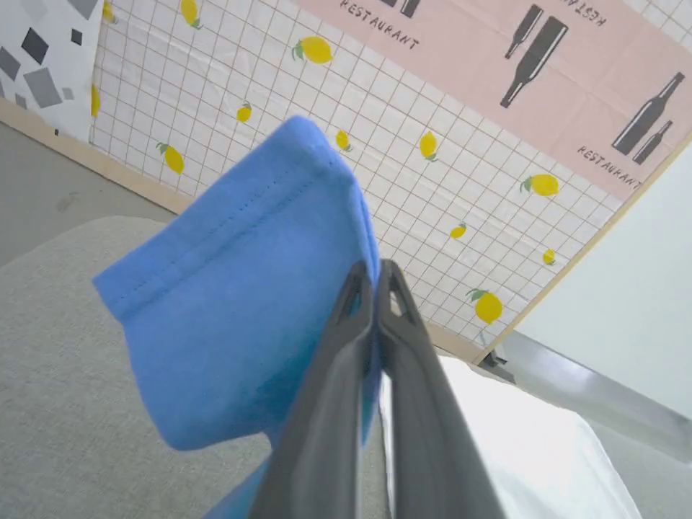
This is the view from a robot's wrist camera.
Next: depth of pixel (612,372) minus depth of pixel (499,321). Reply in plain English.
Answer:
Roughly 0.256m farther from the camera.
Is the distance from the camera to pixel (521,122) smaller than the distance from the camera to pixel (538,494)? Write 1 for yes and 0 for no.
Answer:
0
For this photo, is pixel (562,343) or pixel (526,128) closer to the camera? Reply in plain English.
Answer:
The closer one is pixel (526,128).
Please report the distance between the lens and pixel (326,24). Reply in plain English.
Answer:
That's 0.721m.
